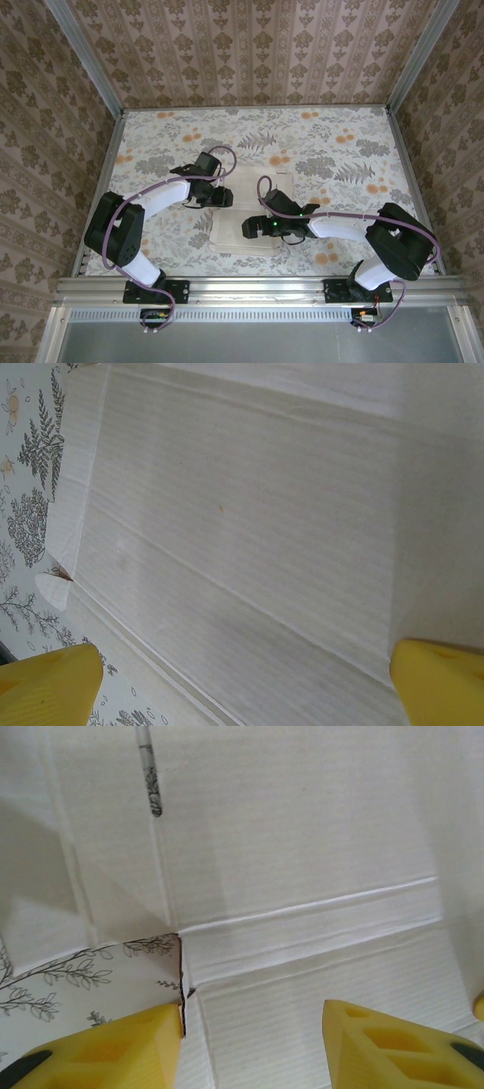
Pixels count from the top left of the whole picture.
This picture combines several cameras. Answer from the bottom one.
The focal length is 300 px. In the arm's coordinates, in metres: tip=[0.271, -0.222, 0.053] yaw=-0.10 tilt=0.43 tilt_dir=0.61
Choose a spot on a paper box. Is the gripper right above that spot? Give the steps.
Paper box: at (302, 839)
Where the gripper would land: (220, 972)
Offset right in the image ≈ 0.039 m
Offset up in the image ≈ 0.056 m
Image right, in the arm's axes = (cos(yaw), sin(yaw)) = (cos(-0.10), sin(-0.10)) = (0.995, -0.100)
Image up, in the arm's axes = (-sin(yaw), cos(yaw)) = (0.100, 0.995)
Move = offset right × image right + offset up × image up = 0.039 × (0.995, -0.100) + 0.056 × (0.100, 0.995) = (0.044, 0.052) m
New position = tip + move = (0.271, -0.222) + (0.044, 0.052) = (0.315, -0.170) m
Length of the move = √(0.044² + 0.052²) = 0.068 m
Lined up (within 0.02 m)? 0.068 ≥ 0.02, so no
